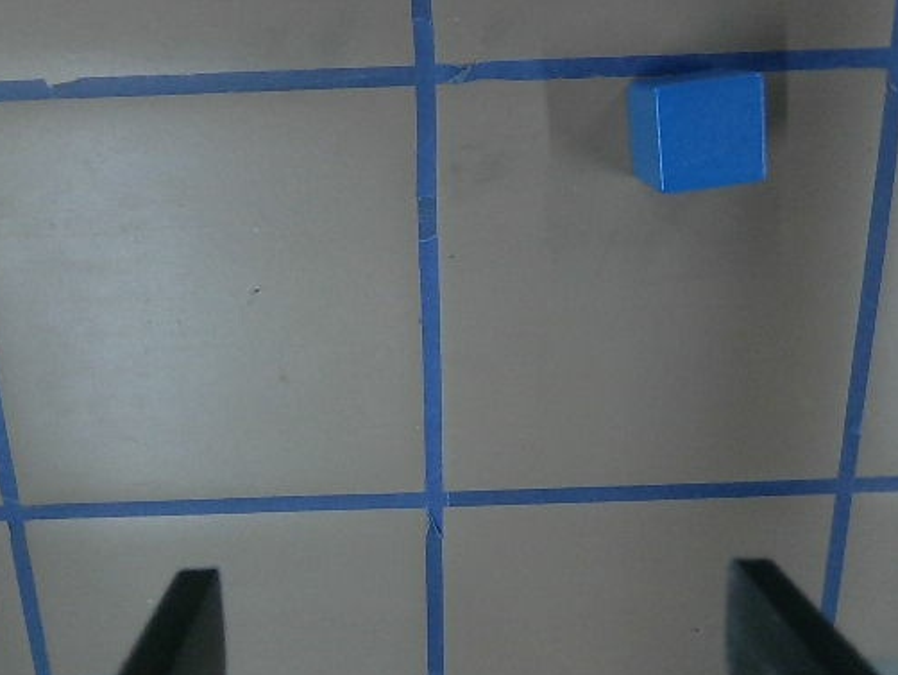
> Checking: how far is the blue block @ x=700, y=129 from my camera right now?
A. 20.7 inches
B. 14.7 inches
B
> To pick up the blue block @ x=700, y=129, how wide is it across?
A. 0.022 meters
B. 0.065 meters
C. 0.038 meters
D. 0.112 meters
B
